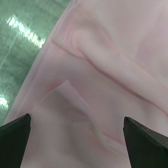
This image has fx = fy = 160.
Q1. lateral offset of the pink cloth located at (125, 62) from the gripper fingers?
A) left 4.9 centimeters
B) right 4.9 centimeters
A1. B

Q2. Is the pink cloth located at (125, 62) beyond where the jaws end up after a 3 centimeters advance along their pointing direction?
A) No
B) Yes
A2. B

